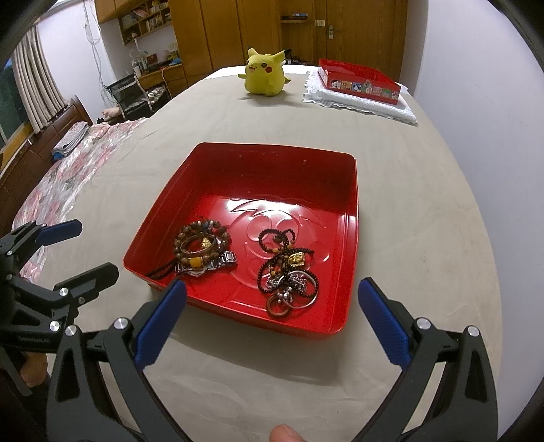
Question: Looking at this photo, what's the depth of the yellow plush toy at [266, 75]? (in inches) Reply in plain English.
Answer: The yellow plush toy at [266, 75] sits about 19.0 in away.

Question: Is it the spot at [374, 172] or the spot at [165, 243] that's closer to the camera? Reply in plain English.
Answer: It's the spot at [165, 243].

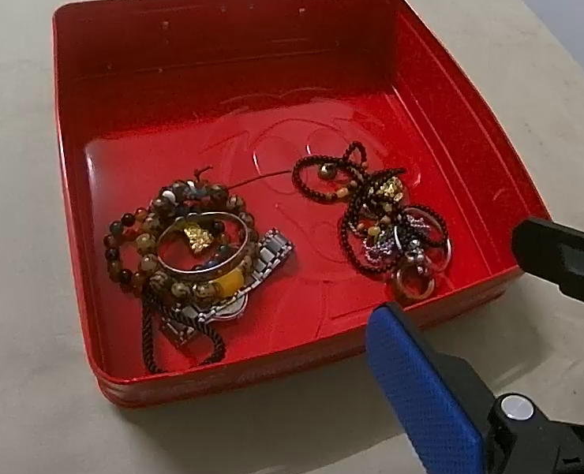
Question: Looking at this photo, what's the depth of the shallow red tray at [227, 42]? (in inches) Reply in plain English.
Answer: The shallow red tray at [227, 42] sits about 12.4 in away.

Question: Is it the spot at [437, 427] or the spot at [486, 169] that's closer to the camera? Reply in plain English.
Answer: It's the spot at [437, 427].

